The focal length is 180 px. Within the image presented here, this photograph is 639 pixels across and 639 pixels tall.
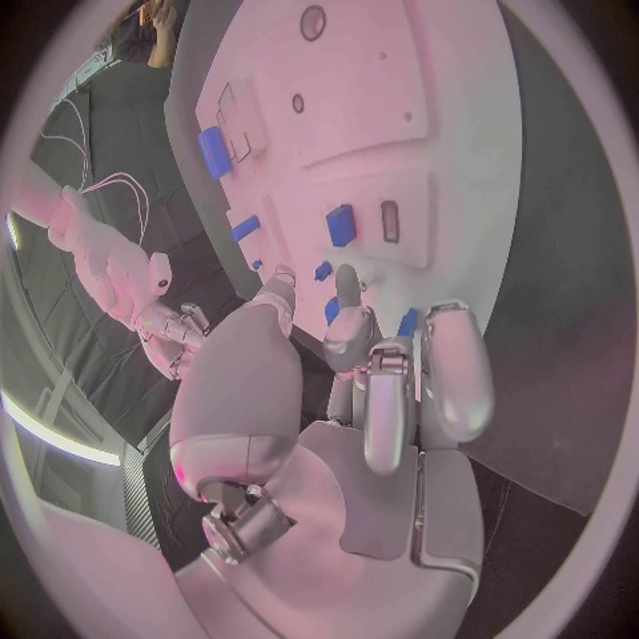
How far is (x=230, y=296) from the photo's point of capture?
124.2cm

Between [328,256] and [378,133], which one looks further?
[328,256]

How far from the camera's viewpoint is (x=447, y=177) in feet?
0.243

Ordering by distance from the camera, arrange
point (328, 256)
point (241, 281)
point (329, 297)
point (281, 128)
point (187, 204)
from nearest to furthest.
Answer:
point (281, 128) → point (328, 256) → point (329, 297) → point (241, 281) → point (187, 204)

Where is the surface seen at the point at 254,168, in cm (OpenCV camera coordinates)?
(-8.1, -14.7, 18.1)

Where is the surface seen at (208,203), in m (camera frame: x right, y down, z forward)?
(-0.290, -0.241, 0.371)

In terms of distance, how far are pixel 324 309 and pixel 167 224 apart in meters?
1.016

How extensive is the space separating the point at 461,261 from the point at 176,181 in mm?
1181

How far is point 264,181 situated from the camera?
183mm

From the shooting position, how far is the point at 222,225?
14.89 inches

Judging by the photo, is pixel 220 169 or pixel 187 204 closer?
pixel 220 169

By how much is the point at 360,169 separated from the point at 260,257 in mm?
217

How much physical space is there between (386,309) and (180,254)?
1116mm

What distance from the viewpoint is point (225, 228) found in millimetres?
375

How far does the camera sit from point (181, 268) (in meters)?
0.841

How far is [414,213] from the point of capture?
9.5 centimetres

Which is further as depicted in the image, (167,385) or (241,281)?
(167,385)

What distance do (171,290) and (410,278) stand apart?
3.767 ft

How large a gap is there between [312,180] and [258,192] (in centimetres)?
10.2

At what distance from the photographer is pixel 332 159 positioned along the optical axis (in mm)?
116

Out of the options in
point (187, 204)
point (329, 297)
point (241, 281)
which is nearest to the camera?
point (329, 297)

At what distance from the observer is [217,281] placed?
1.100 m

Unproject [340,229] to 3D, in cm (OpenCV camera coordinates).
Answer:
(1.3, -5.3, 12.4)
